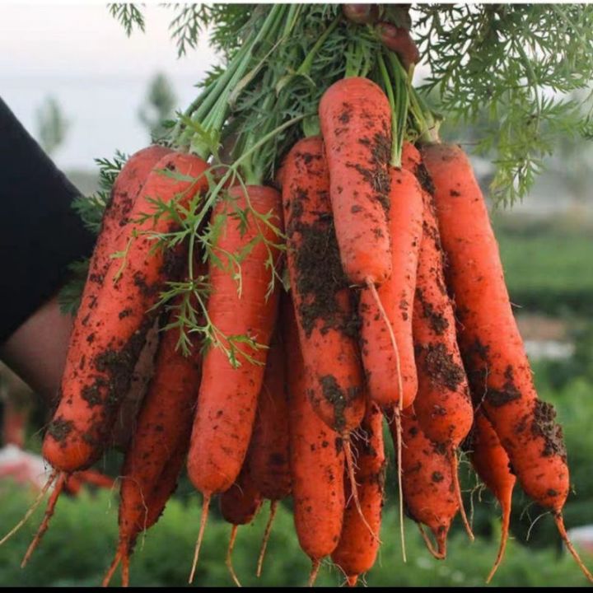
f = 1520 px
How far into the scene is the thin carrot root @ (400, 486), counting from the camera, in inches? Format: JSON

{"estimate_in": 31.0}

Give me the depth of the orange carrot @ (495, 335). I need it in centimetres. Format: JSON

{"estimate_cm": 85.8}

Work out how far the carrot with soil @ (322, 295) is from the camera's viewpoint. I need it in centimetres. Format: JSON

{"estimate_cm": 80.1}

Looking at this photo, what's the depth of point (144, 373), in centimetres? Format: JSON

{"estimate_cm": 89.2}

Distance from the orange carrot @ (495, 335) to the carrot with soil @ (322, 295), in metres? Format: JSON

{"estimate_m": 0.116}

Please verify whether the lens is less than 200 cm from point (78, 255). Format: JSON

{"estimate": true}

